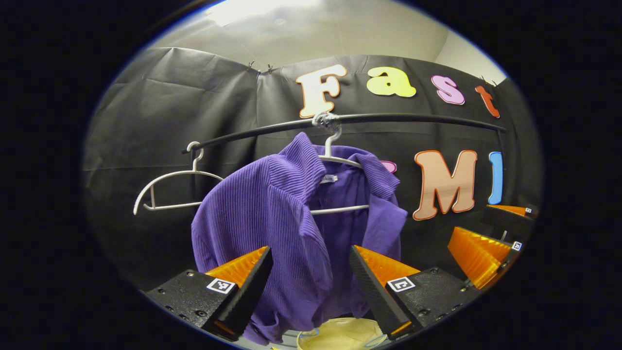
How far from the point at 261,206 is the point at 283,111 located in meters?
0.667

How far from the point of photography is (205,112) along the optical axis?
46.7 centimetres

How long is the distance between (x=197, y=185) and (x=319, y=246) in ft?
1.640

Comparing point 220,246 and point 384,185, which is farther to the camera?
point 384,185

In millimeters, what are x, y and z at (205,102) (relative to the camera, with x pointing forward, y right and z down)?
(463, -438, -360)

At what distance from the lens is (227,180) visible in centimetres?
16.9

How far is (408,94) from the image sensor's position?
0.474 meters

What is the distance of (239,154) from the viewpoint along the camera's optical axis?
2.055ft

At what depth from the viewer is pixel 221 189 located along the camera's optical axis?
0.164m

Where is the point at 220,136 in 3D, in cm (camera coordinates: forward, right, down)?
(53.7, -36.8, -19.5)

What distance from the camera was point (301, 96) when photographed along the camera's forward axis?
2.185 ft

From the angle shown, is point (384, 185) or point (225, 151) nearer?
point (384, 185)

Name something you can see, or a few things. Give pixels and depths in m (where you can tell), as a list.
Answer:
- pale hamper (340, 335)
- black rail (412, 119): 0.210 m
- empty white hanger (170, 192)
- purple ribbed shirt (272, 229): 0.183 m

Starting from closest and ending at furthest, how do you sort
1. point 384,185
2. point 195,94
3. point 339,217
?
1. point 384,185
2. point 339,217
3. point 195,94

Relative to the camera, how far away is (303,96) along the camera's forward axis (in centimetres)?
66.1

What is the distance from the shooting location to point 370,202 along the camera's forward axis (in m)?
0.247

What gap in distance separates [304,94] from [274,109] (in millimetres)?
181

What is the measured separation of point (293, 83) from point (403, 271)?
91.5 cm
